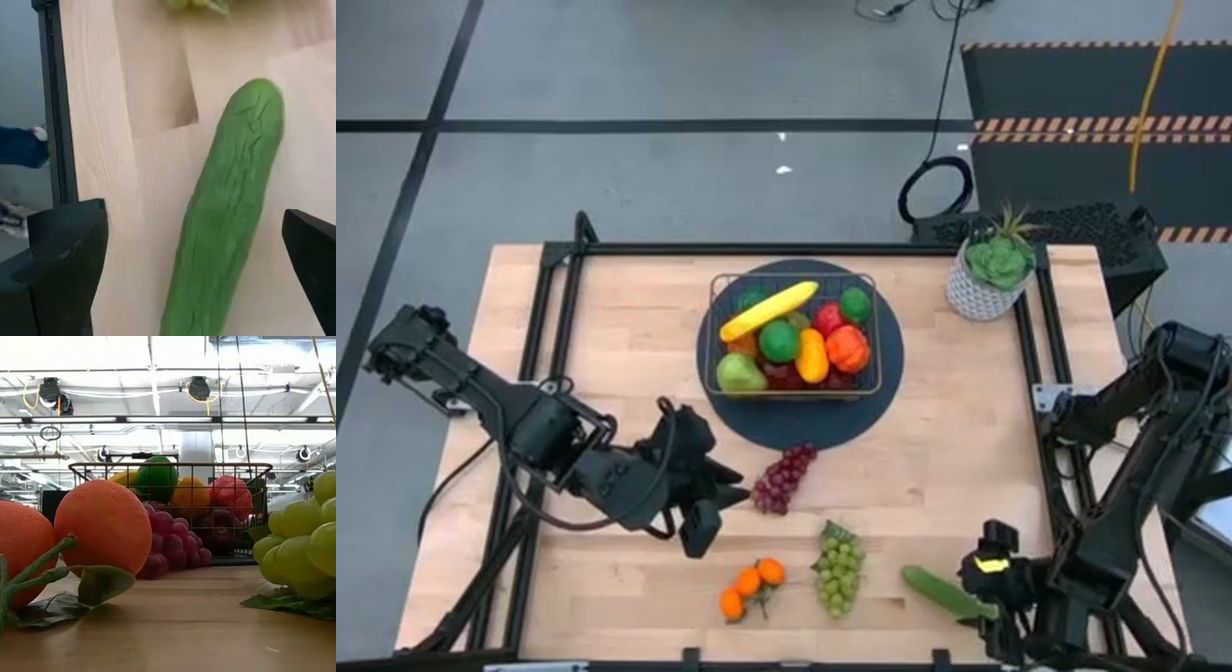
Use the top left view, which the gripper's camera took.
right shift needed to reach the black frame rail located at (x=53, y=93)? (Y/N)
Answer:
N
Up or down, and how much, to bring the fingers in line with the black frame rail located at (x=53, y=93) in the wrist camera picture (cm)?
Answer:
up: 2.9
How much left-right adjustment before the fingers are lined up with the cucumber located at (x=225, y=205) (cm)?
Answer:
right: 1.9
